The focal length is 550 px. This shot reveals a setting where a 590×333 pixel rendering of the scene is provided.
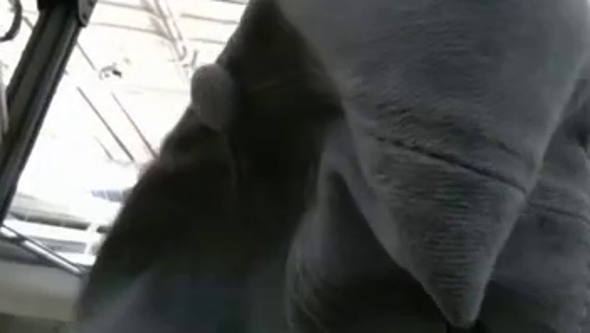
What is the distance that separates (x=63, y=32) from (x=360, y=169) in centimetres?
69.0

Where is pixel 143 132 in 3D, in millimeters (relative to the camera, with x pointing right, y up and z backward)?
(-1108, 251, -4349)

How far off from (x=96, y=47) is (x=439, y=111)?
3.90 metres

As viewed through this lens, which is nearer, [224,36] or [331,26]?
[331,26]

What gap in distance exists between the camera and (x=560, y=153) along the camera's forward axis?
0.10 meters

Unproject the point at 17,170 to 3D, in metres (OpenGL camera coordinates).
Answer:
(-0.293, -0.006, -0.640)

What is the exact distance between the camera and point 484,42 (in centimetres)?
9.3

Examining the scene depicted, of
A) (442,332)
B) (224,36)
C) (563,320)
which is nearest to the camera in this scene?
(442,332)

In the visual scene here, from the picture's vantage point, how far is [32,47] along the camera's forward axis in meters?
0.69

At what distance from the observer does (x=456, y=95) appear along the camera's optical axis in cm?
9.1

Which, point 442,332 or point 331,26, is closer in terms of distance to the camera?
point 442,332

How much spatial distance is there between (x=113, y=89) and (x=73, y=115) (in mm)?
500

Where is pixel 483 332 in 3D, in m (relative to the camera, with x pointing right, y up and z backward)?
(0.026, -0.023, -0.072)

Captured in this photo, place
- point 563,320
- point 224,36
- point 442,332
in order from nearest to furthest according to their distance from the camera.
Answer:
point 442,332 → point 563,320 → point 224,36

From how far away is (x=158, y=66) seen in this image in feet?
12.28

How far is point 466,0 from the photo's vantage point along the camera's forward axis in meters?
0.10

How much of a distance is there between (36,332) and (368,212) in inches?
238.16

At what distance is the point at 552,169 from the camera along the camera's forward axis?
10.1 centimetres

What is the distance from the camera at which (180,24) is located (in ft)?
11.23

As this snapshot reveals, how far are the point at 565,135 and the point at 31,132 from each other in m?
0.65

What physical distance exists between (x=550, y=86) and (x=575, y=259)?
0.110 feet

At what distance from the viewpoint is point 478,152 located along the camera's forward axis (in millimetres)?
87

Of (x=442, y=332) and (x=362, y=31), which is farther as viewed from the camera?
(x=362, y=31)
